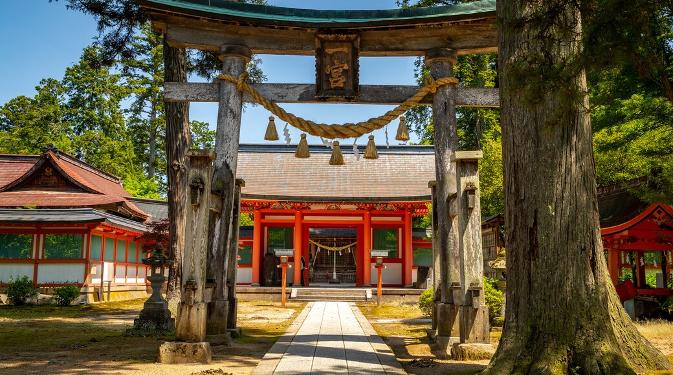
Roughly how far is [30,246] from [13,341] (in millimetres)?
10036

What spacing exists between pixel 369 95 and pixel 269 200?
11107 mm

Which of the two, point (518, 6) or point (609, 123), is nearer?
point (518, 6)

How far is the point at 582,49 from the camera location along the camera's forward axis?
3.82 m

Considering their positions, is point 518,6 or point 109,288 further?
point 109,288

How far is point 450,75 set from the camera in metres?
7.18

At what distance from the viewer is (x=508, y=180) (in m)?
3.91

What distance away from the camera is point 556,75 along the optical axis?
3354 mm

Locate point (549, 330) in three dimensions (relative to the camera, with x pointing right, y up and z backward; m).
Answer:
(1.44, -0.97, -3.50)

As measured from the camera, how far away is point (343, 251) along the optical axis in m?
25.8

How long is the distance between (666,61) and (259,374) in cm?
1116

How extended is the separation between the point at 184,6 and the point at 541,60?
5039 mm

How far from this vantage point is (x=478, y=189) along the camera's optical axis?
19.6 feet

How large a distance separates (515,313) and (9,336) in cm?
784

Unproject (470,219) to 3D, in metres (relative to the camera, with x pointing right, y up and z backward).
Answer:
(1.55, -0.37, -6.02)

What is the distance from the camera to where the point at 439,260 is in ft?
23.8

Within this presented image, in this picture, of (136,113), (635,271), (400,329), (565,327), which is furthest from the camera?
(136,113)

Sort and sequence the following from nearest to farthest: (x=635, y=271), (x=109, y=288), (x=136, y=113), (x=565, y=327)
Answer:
(x=565, y=327)
(x=635, y=271)
(x=109, y=288)
(x=136, y=113)

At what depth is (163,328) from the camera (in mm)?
8320

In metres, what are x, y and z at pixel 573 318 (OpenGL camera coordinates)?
(1.58, -0.88, -3.48)

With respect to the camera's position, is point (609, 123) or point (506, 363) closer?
point (506, 363)

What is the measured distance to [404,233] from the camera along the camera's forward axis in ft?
63.8

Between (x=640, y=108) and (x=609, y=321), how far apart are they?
7774 mm
